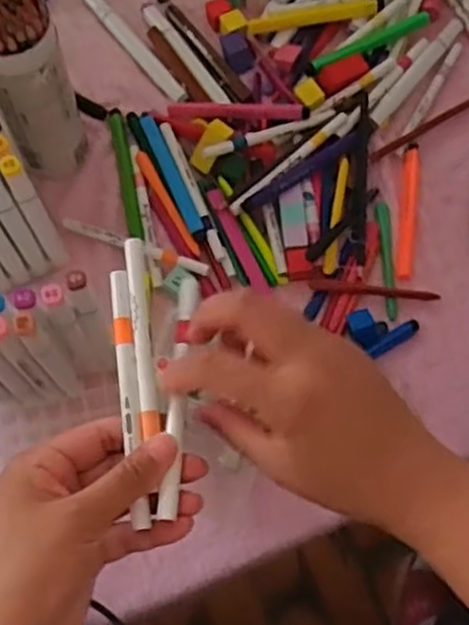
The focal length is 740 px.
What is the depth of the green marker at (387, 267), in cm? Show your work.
Edge pixels: (380, 199), (395, 320)
Real size parallel to the image plane ≈ 10.5 cm
Size in the image = √((395 - 380)² + (320 - 199)²) = 122 px
Distance = focal length × real size / size in the image = 740 × 10.5 / 122 = 63.7 cm
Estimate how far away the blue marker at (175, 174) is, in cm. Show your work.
Edge pixels: (144, 114), (200, 231)
Real size parallel to the image plane ≈ 11.4 cm
Size in the image = √((200 - 144)² + (231 - 114)²) = 130 px
Distance = focal length × real size / size in the image = 740 × 11.4 / 130 = 64.9 cm
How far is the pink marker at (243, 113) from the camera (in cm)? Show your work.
Edge pixels: (166, 110), (303, 113)
Real size parallel to the image plane ≈ 12.3 cm
Size in the image = √((303 - 166)² + (113 - 110)²) = 137 px
Distance = focal length × real size / size in the image = 740 × 12.3 / 137 = 66.4 cm
